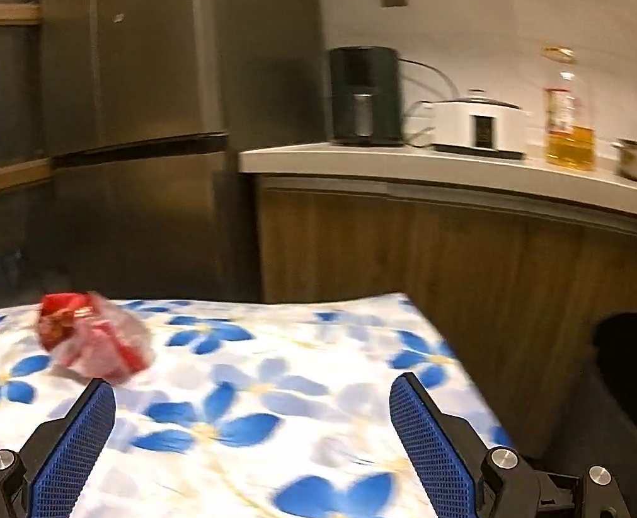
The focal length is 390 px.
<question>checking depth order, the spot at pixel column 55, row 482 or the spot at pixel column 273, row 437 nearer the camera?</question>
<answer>spot at pixel column 55, row 482</answer>
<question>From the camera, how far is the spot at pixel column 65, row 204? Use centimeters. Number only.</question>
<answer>103.0</answer>
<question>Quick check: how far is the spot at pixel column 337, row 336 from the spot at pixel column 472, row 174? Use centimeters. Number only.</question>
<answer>44.7</answer>
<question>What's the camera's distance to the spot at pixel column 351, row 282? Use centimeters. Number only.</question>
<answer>86.7</answer>
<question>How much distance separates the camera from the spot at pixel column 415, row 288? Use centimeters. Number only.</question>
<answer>81.0</answer>
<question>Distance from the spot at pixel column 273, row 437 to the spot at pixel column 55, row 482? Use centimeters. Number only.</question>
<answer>19.8</answer>
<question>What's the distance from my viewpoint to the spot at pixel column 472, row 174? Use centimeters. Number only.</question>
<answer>67.2</answer>
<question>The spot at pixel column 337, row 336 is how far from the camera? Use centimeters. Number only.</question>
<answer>41.2</answer>
